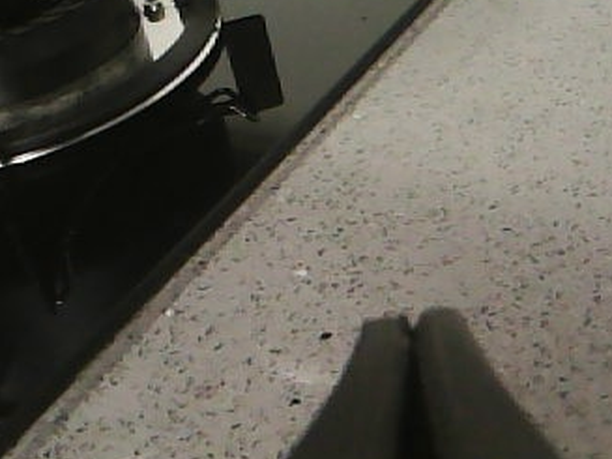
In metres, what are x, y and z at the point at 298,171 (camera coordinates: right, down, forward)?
(-0.003, -0.020, 0.322)

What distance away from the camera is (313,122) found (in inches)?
13.40

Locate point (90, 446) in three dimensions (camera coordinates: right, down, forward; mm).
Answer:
(-53, 54, 247)

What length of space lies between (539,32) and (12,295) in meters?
0.224

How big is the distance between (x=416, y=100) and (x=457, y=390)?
0.873 ft

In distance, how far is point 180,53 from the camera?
379 mm

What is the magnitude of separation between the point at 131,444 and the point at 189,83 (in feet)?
0.546

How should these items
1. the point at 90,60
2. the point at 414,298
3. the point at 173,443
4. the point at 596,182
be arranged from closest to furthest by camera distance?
1. the point at 173,443
2. the point at 414,298
3. the point at 596,182
4. the point at 90,60

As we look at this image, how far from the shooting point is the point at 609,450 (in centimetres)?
21.4

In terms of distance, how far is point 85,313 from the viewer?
27.6 centimetres

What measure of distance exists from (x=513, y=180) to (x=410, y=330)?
19.7cm

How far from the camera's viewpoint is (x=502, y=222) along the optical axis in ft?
0.925

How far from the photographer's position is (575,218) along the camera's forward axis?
27.6 centimetres

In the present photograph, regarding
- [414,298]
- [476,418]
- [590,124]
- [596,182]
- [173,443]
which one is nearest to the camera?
[476,418]

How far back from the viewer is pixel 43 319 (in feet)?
0.914

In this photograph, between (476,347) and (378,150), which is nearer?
(476,347)

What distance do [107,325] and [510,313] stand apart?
0.372 ft

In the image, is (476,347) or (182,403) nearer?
(476,347)

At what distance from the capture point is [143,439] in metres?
0.245

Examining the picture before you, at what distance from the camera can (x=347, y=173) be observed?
1.038ft

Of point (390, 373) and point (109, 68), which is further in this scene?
point (109, 68)

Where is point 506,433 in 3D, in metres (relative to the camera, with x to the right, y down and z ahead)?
(0.018, 0.018, 0.081)
